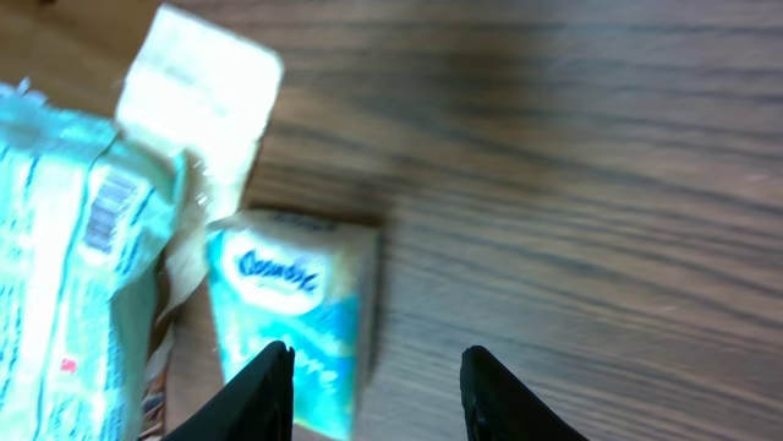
Prompt: Suppose the barcode and the teal packet at (291, 262) swapped positions. From the camera's view, which side of the teal packet at (291, 262) would the barcode sit on, left or right?
Response: right

Prompt: Pushing the teal packet at (291, 262) away from the green packet at (91, 191): left or right, camera view?
Response: right

Prompt: Which side edge of the frame is the barcode closest to: right or left?
Response: left

Prompt: Would the green packet at (91, 191) be cut away before the middle if you cropped the photo bit by bit from its left side?
Response: yes

